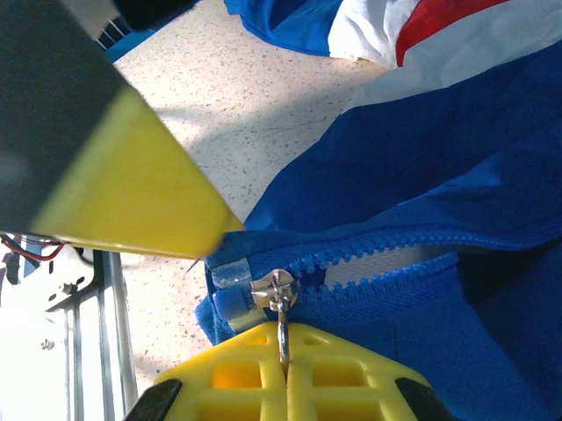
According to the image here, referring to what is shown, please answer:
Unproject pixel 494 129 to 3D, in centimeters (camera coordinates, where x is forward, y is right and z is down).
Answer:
(20.2, 12.6, -5.0)

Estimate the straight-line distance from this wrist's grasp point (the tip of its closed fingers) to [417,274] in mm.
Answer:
46

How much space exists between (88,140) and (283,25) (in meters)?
0.33

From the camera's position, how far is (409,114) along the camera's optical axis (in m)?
0.22

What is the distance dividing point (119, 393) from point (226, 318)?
24.1cm

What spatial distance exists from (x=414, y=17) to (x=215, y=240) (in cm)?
26.6

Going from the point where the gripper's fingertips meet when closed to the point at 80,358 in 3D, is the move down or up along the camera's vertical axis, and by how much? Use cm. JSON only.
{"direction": "down", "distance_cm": 9.0}

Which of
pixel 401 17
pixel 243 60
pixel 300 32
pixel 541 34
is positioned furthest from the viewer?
pixel 243 60

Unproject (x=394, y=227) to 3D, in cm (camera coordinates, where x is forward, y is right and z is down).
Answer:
(10.6, 3.5, 0.4)

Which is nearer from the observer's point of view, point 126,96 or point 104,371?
point 126,96

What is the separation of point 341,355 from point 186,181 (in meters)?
0.05

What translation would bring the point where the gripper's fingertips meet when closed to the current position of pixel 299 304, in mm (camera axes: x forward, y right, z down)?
(3, 3, -9)

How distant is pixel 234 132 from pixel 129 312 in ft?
0.62

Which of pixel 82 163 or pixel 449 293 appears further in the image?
pixel 449 293

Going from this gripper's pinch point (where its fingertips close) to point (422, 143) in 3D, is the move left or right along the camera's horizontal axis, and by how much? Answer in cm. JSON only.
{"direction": "right", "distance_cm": 8.6}

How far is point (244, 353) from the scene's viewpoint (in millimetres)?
73

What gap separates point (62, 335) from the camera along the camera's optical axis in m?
0.31

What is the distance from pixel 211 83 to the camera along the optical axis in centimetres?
38.2

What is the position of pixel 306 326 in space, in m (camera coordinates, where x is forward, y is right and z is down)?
(0.087, 0.006, 0.028)

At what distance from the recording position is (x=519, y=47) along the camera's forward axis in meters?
0.23

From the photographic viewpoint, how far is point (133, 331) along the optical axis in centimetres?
28.5

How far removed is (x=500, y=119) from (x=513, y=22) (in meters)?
0.08

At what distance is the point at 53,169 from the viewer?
64 millimetres

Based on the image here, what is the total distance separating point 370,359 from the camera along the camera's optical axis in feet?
0.23

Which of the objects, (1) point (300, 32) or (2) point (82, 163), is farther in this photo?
(1) point (300, 32)

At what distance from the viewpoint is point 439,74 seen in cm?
22.7

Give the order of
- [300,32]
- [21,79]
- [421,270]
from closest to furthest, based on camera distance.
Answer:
[21,79], [421,270], [300,32]
